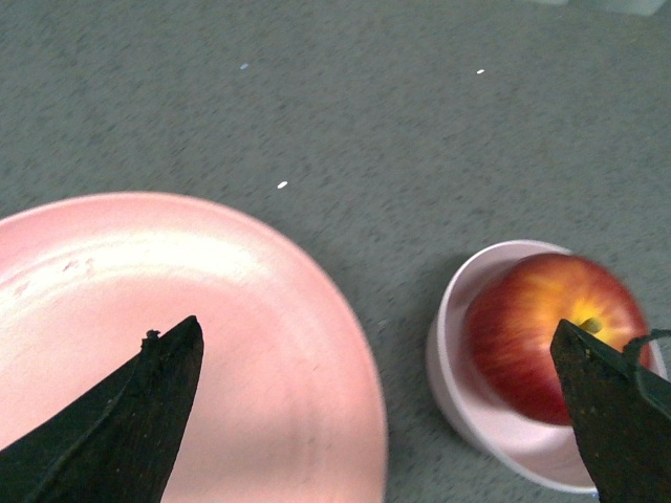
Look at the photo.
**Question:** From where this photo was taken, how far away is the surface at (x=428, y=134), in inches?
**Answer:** Estimated at 12.6 inches.

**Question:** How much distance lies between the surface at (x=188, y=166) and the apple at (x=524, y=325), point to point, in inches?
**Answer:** Straight line: 8.3 inches.

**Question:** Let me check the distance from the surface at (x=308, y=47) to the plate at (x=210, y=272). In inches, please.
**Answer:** Approximately 8.7 inches.

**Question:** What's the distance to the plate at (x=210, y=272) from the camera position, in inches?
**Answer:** Looks like 8.6 inches.

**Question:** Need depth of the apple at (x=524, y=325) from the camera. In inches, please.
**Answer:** Close to 7.0 inches.

